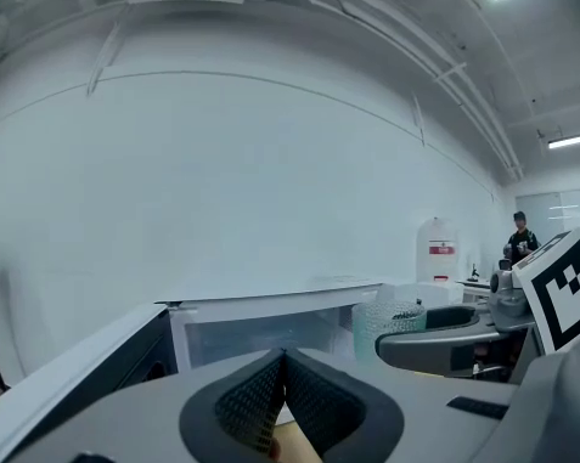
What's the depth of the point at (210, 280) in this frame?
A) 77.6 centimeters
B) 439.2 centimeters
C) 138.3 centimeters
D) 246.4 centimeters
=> A
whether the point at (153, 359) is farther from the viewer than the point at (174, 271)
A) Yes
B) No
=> B
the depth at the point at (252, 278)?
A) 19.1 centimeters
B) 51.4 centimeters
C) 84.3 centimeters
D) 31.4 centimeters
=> C
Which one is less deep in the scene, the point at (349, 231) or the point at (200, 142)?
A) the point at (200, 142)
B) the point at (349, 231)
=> A
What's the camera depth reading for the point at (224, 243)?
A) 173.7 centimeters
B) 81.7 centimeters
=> B
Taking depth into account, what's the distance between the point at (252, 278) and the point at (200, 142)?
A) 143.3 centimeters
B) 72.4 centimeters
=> B
